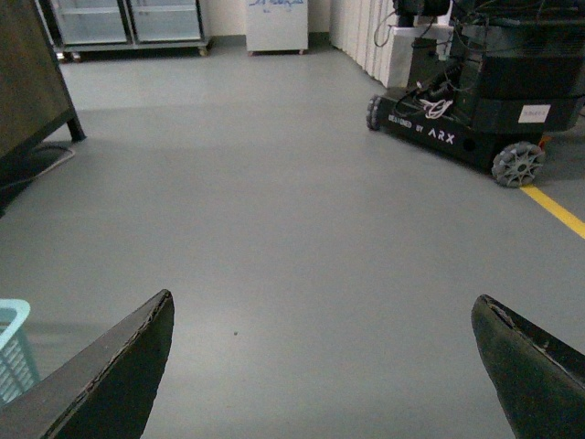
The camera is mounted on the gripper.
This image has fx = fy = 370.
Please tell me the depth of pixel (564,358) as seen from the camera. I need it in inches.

2.9 inches

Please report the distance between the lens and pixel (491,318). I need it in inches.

3.6 inches

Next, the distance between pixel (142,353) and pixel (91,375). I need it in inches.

0.5 inches

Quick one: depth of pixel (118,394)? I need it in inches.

2.9 inches

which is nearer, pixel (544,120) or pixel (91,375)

pixel (91,375)

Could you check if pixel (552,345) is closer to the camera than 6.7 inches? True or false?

true

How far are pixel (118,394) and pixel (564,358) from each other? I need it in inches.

3.6 inches

